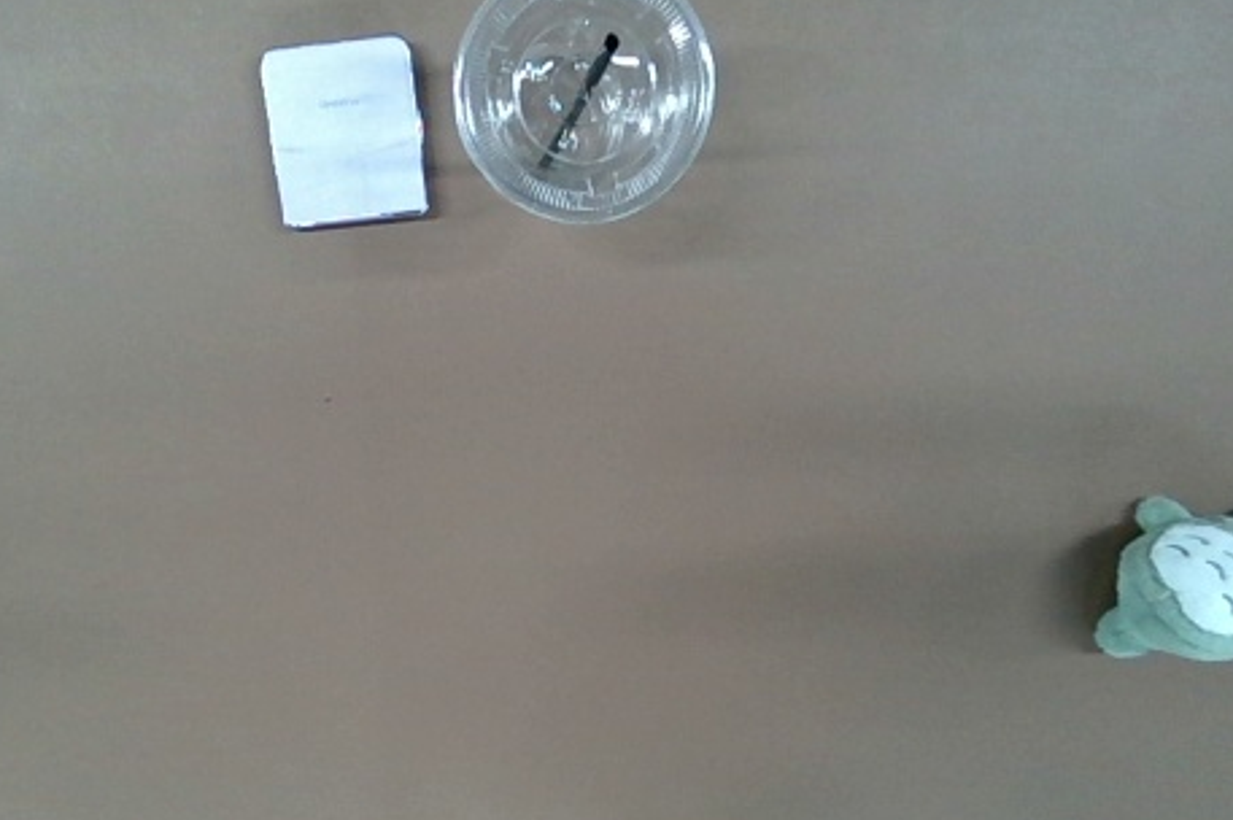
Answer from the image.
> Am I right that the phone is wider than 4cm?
yes
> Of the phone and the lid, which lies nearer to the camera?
the lid
